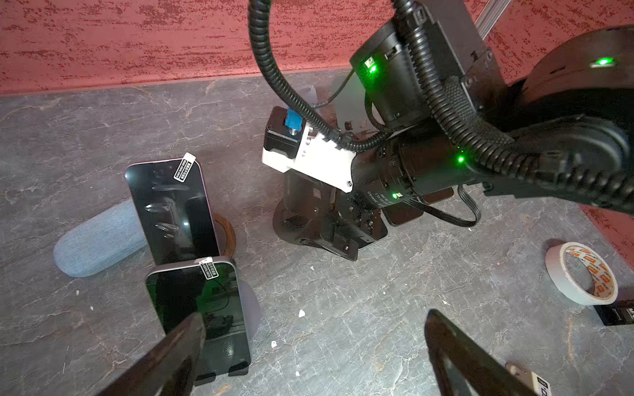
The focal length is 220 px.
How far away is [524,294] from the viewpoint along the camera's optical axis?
0.360 metres

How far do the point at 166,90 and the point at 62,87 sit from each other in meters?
0.203

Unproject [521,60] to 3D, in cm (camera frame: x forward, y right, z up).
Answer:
(55.3, 51.3, 31.6)

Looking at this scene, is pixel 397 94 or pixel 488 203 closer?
pixel 397 94

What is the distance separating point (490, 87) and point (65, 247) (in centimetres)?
46.3

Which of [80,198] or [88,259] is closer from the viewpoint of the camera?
[88,259]

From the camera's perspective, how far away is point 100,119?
40.7 centimetres

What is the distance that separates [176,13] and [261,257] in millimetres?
434

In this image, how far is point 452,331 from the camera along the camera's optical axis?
78mm

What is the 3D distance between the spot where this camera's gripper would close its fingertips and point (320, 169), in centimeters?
13.5

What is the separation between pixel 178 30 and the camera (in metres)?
0.424

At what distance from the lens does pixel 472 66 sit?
136mm

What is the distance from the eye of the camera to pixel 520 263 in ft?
1.256

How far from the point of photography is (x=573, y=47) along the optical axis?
0.394 ft

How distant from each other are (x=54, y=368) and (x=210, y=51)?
1.715 ft

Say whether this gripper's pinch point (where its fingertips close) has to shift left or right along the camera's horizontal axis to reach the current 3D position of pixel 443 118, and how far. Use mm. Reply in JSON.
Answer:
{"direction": "right", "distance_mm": 77}

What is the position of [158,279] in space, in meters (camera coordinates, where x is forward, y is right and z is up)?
(0.182, -0.128, -0.063)

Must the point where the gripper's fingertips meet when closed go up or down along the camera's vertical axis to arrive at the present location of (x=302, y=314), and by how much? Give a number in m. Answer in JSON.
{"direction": "down", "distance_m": 0.102}

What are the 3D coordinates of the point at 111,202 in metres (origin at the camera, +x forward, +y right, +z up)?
(0.343, -0.313, -0.009)

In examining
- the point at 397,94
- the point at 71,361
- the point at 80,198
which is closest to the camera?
the point at 397,94

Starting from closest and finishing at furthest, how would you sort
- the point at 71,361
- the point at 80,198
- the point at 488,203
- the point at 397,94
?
the point at 397,94, the point at 71,361, the point at 80,198, the point at 488,203

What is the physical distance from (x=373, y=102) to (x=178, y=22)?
0.449 metres

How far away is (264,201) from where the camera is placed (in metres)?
0.374

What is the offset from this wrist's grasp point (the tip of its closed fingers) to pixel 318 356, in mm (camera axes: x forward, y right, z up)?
(194, 5, -143)

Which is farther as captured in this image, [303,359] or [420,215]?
[420,215]

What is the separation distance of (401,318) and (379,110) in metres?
0.281

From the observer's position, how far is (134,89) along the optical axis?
0.447 meters
